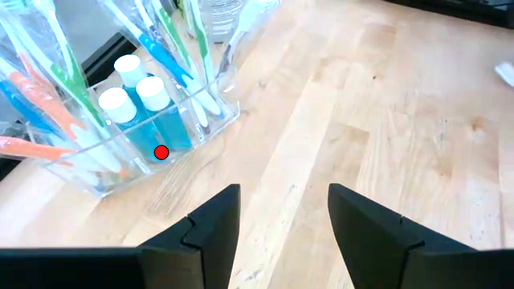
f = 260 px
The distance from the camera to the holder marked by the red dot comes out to 0.268 m.
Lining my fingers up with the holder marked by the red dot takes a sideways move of 0.112 m to the left.
